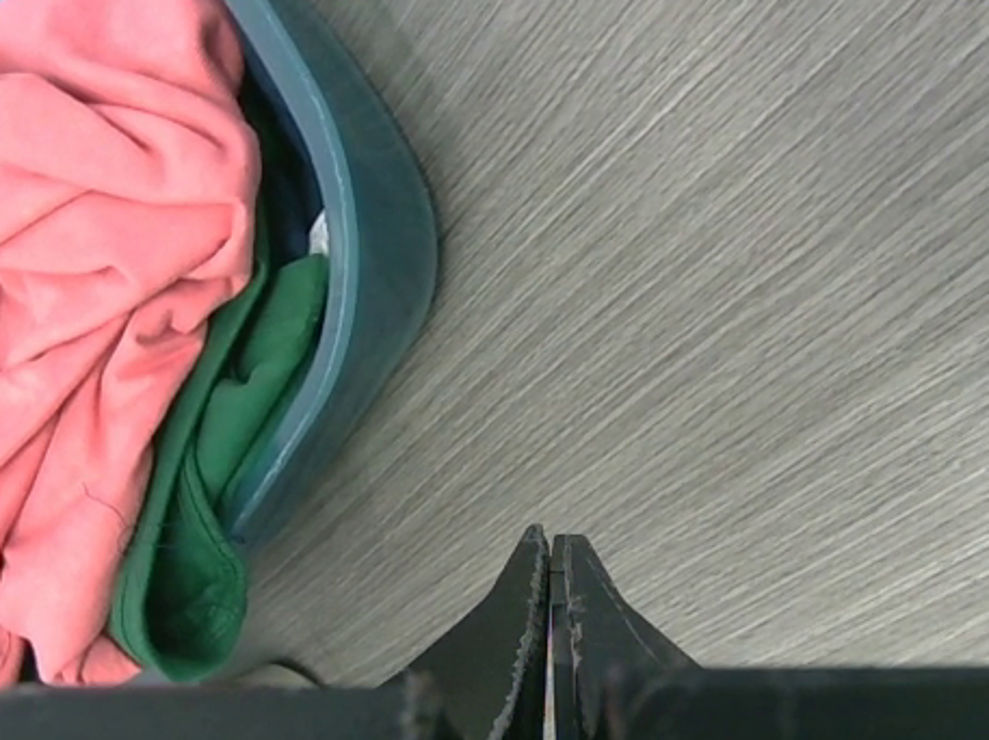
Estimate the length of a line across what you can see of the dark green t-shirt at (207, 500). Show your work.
Actual span: about 13.5 cm
Opposite edges: (160, 669), (273, 272)
Span in pixels = sqrt((273 - 160)^2 + (669 - 272)^2) = 413 px
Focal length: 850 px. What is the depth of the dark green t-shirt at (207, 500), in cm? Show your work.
Depth = focal length * actual span / span in pixels = 850 * 13.5 / 413 = 27.8 cm
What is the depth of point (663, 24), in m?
0.259
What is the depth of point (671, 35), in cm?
25.8
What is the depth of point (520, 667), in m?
0.086
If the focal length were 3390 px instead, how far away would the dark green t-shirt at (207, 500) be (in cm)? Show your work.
Depth = focal length * actual span / span in pixels = 3390 * 13.5 / 413 = 110.8 cm
